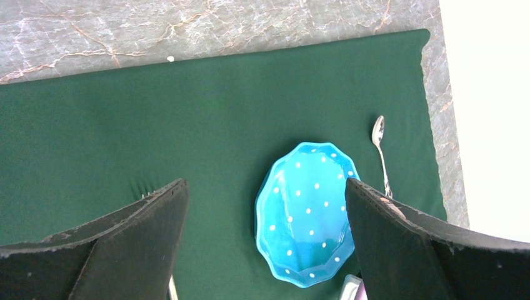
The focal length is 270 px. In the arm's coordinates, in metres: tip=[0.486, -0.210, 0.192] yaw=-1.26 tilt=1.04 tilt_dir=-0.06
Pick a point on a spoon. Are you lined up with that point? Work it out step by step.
Spoon: pixel (378, 131)
Where the gripper would land if lowered vertically: (185, 175)
Error right in the image ≈ 0.328 m
Error up in the image ≈ 0.066 m
Image right, in the arm's axes = (cos(yaw), sin(yaw)) = (cos(-1.26), sin(-1.26)) = (0.306, -0.952)
Image up, in the arm's axes = (-sin(yaw), cos(yaw)) = (0.952, 0.306)
Move = error right × image right + error up × image up = 0.328 × (0.306, -0.952) + 0.066 × (0.952, 0.306) = (0.163, -0.292) m
Goal = tip + move = (0.486, -0.210) + (0.163, -0.292) = (0.649, -0.502) m
Length of the move = √(0.163² + (-0.292)²) = 0.334 m
Lined up (within 0.02 m)? 0.334 ≥ 0.02, so no
